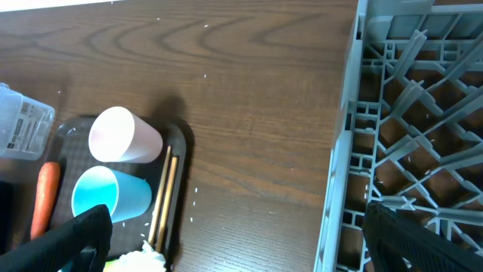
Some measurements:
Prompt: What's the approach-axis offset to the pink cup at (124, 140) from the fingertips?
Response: 0.225m.

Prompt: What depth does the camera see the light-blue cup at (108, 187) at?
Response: 0.353m.

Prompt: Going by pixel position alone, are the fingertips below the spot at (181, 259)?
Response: No.

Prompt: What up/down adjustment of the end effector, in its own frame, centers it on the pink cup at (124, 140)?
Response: Down by 0.073m.

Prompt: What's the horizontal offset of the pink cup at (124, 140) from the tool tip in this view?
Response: Left by 0.156m.

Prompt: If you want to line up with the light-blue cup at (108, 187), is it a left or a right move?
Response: Left.

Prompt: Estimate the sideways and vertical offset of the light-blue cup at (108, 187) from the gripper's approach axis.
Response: Left by 0.191m / down by 0.145m.

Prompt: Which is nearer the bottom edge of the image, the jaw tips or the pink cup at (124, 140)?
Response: The jaw tips.

